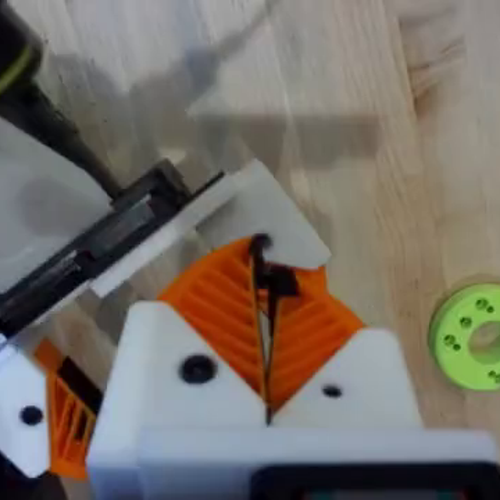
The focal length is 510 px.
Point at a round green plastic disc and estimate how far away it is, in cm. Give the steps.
Location: (488, 332)
Opposite edges: (486, 284), (486, 389)
Apparent size = 389 - 284 = 105 px
True size: about 8.9 cm
Depth = focal length * true size / apparent size = 510 * 8.9 / 105 = 43.2 cm
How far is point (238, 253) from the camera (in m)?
0.183
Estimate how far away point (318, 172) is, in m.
0.391
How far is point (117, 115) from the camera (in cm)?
37.5
